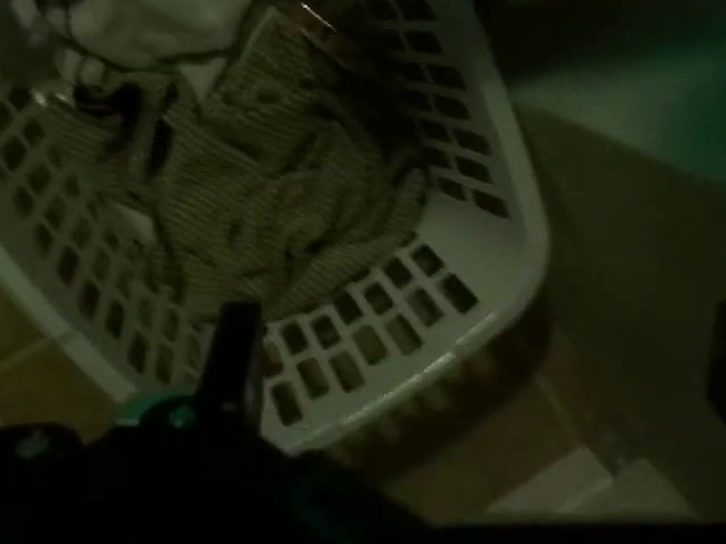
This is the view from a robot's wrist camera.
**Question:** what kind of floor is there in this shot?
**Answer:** it looks like a brownish tiled floor in a dimly lit room.

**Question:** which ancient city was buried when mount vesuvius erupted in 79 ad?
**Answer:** pompeii was buried by the eruption, along with nearby herculaneum.

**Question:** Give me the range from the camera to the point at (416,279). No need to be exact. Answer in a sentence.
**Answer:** The distance from the camera to the point at (416,279) comes out to 90cm.

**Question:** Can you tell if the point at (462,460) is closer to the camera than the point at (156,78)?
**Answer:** No

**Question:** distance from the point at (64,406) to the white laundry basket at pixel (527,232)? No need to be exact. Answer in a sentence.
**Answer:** The white laundry basket at pixel (527,232) lies at a distance from the point at (64,406) of about 62cm.

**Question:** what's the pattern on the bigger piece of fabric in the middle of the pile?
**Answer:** it has fine, narrow stripes running across it.

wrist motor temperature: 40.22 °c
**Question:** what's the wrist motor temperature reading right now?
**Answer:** 40.22 °c

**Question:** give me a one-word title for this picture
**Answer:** laundry

